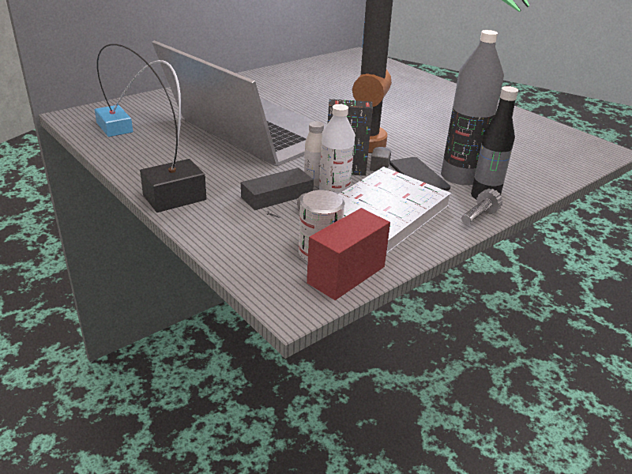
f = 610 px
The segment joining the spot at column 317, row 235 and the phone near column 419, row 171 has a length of 0.5 m.
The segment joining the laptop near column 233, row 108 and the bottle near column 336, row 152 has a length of 0.3 m.
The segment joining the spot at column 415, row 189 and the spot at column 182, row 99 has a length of 0.6 m.
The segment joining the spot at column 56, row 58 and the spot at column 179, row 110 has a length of 0.6 m.
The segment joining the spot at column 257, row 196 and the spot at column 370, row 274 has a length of 0.3 m.
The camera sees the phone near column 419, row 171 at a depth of 1.3 m.
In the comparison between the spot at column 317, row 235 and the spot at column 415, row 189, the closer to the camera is the spot at column 317, row 235.
